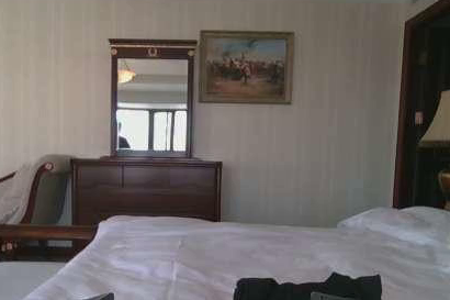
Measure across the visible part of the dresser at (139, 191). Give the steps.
True size ≈ 111.8 cm
Opposite edges: (71, 191), (220, 191)
Apparent size = 220 - 71 = 149 px
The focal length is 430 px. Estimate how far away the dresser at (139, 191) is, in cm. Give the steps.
Depth = focal length * true size / apparent size = 430 * 111.8 / 149 = 322.6 cm
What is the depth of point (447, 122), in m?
2.396
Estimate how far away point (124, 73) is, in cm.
360.4
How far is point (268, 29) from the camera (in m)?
3.618
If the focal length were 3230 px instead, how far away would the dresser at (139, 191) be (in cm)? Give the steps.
Depth = focal length * true size / apparent size = 3230 * 111.8 / 149 = 2423.6 cm
